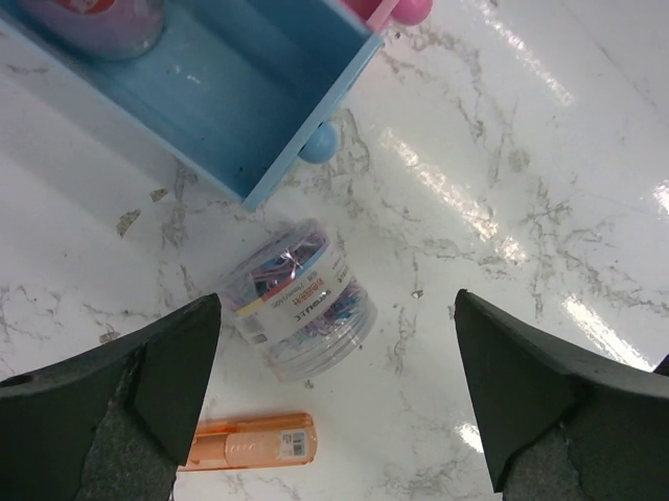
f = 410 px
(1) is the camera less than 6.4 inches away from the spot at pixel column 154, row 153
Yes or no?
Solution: no
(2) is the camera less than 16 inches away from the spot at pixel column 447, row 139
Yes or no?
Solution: yes
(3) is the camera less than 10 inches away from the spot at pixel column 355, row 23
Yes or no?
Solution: yes
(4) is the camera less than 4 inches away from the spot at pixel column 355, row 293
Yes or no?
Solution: no
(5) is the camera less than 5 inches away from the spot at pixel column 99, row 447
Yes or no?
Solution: yes
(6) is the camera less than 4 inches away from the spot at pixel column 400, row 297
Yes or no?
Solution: no
